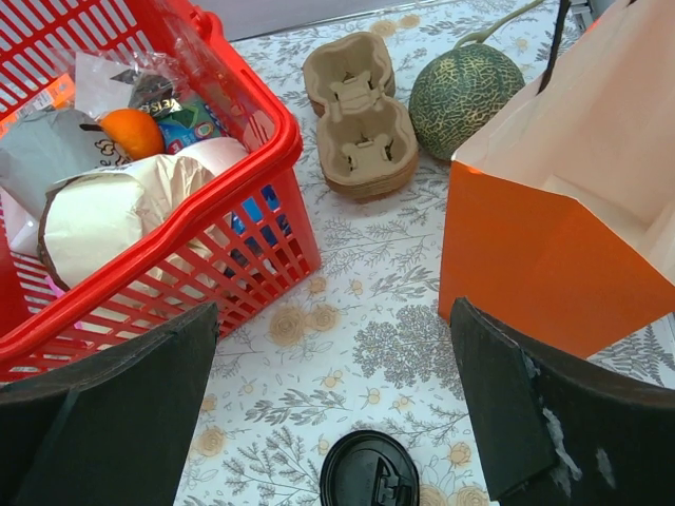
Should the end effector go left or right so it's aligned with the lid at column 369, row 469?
right
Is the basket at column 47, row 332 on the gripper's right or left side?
left
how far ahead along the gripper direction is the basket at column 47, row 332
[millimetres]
38 mm
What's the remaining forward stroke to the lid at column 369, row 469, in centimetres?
1.2 cm
